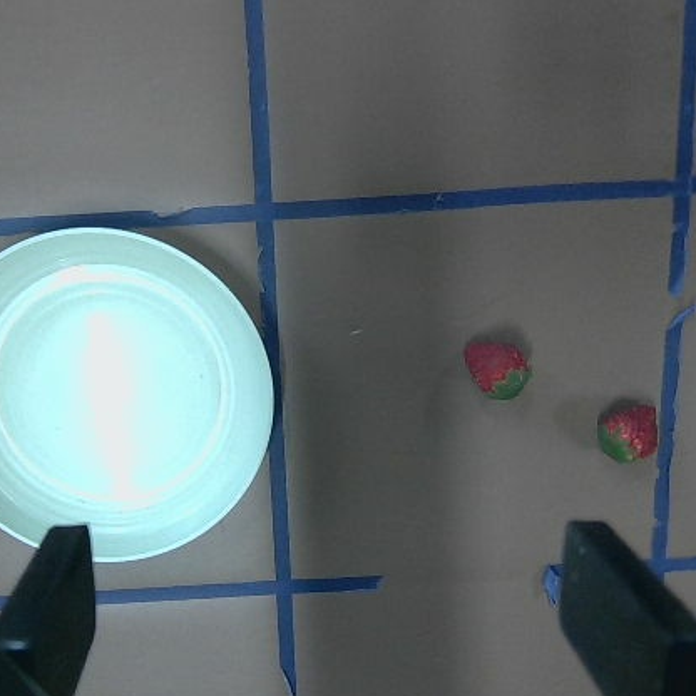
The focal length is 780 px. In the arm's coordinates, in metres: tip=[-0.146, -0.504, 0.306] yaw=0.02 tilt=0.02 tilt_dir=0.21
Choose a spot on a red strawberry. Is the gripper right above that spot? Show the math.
Red strawberry: at (499, 367)
Where the gripper would land: (290, 315)
Gap right in the picture ~ 0.117 m
Gap up in the picture ~ -0.027 m
Picture right, in the arm's axes = (cos(yaw), sin(yaw)) = (cos(0.02), sin(0.02)) = (1.000, 0.020)
Picture up, in the arm's axes = (-sin(yaw), cos(yaw)) = (-0.020, 1.000)
Move = gap right * picture right + gap up * picture up = 0.117 * (1.000, 0.020) + (-0.027) * (-0.020, 1.000) = (0.118, -0.025) m
Target = tip + move = (-0.146, -0.504) + (0.118, -0.025) = (-0.028, -0.529) m
Length of the move = sqrt(0.118**2 + (-0.025)**2) = 0.121 m
Lined up (within 0.02 m)? 0.121 >= 0.02, so no
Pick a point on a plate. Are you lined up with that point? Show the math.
Plate: at (101, 395)
Where the gripper would land: (290, 315)
Gap right in the picture ~ -0.112 m
Gap up in the picture ~ -0.045 m
Picture right, in the arm's axes = (cos(yaw), sin(yaw)) = (cos(0.02), sin(0.02)) = (1.000, 0.020)
Picture up, in the arm's axes = (-sin(yaw), cos(yaw)) = (-0.020, 1.000)
Move = gap right * picture right + gap up * picture up = -0.112 * (1.000, 0.020) + (-0.045) * (-0.020, 1.000) = (-0.111, -0.047) m
Target = tip + move = (-0.146, -0.504) + (-0.111, -0.047) = (-0.257, -0.551) m
Length of the move = sqrt((-0.111)**2 + (-0.047)**2) = 0.121 m
Lined up (within 0.02 m)? 0.121 >= 0.02, so no
